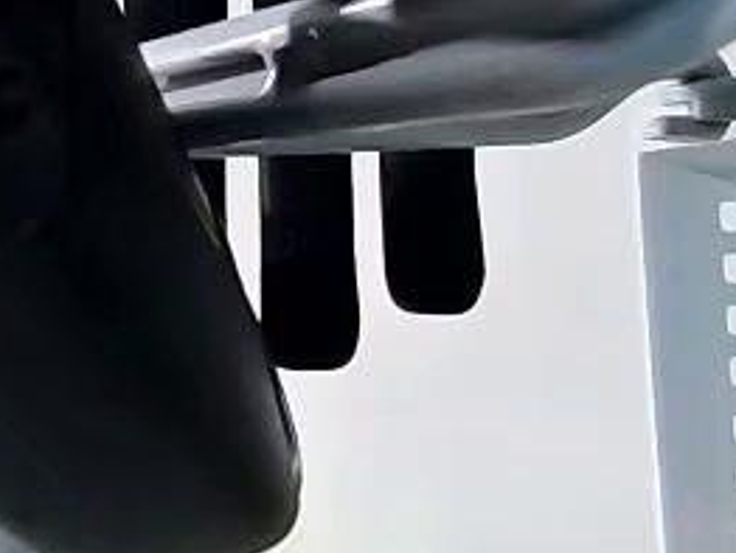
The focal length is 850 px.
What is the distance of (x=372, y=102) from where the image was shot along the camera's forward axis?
0.08 metres

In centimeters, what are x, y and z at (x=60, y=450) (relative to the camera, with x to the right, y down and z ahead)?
(-2.4, 1.4, 6.4)

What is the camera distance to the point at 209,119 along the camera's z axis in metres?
0.08

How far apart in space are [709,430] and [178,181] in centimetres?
22.5

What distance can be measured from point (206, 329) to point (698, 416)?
216mm

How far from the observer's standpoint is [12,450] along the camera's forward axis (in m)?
0.06

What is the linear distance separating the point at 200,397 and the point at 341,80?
0.112 ft

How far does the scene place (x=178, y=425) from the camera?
0.223ft

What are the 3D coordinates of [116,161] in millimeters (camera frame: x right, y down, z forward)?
(-17, -8, 55)

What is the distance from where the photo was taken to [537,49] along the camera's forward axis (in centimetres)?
7.8

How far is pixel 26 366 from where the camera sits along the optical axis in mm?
58

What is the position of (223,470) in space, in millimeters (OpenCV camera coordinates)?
(-13, 17, 74)

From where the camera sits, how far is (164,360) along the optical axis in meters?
0.06

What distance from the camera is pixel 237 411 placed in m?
0.07

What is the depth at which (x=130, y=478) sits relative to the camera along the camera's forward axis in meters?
0.07
